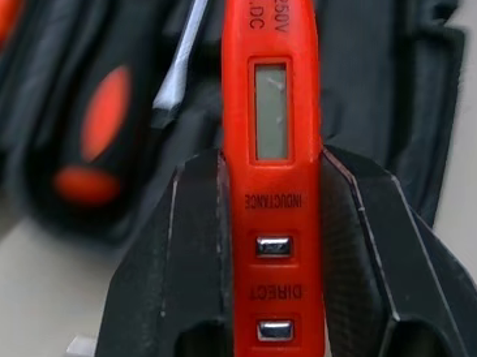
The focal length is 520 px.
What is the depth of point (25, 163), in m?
0.190
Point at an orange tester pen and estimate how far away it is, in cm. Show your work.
Location: (273, 29)
Endpoints: (222, 124), (319, 122)
Apparent size = √((319 − 222)² + (124 − 122)²) = 97 px
Real size ≈ 1.7 cm
Distance = focal length × real size ÷ apparent size = 520 × 1.7 ÷ 97 = 9.1 cm
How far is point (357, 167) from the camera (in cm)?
8.2
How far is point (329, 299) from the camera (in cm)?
8.1
